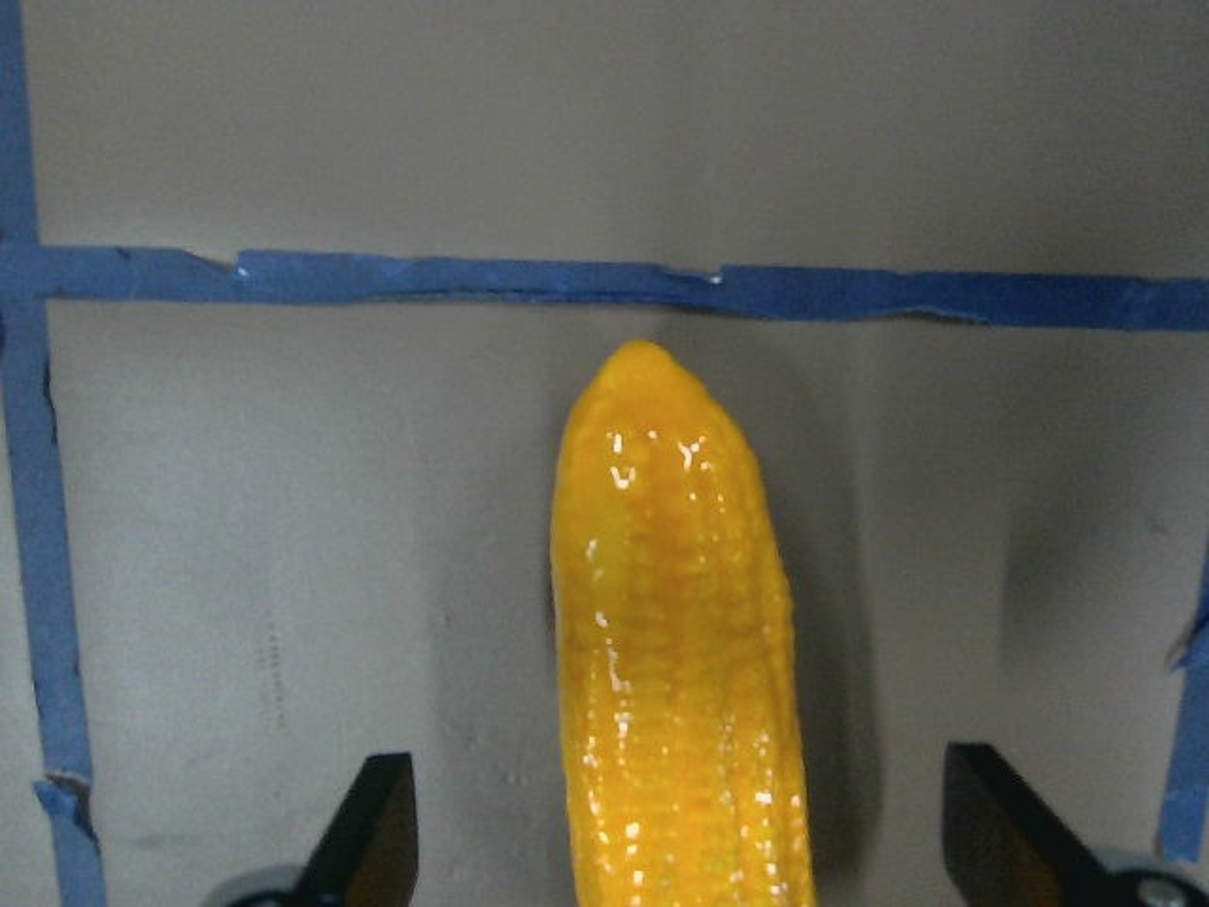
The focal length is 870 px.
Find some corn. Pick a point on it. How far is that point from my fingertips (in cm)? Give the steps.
Where the fingertips would meet: pixel (675, 776), depth ≈ 16.0 cm
Corn: pixel (682, 737), depth ≈ 13.8 cm
Forward = object depth − fingertip depth = 13.8 − 16.0 = -2.2 cm
Right of the fingertips ≈ 0.0 cm
Down from the fingertips ≈ -1.4 cm
Total distance = √(forward² + right² + down²) = √((-2.2)² + 0.0² + (-1.4)²) = 2.6 cm
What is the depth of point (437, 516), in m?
0.17
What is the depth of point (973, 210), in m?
0.16
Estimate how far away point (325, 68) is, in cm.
15.1
